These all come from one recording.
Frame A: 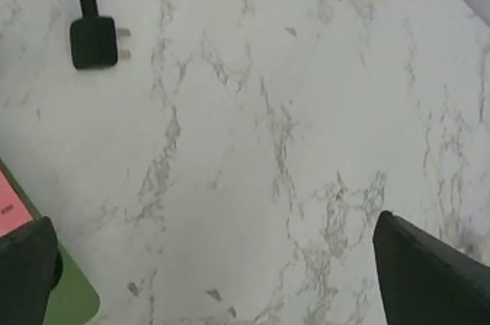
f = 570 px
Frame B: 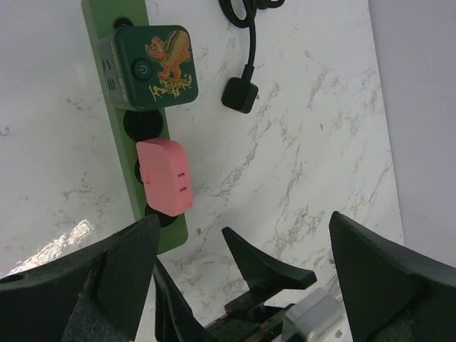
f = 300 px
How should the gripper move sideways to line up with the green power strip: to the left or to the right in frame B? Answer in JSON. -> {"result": "left"}
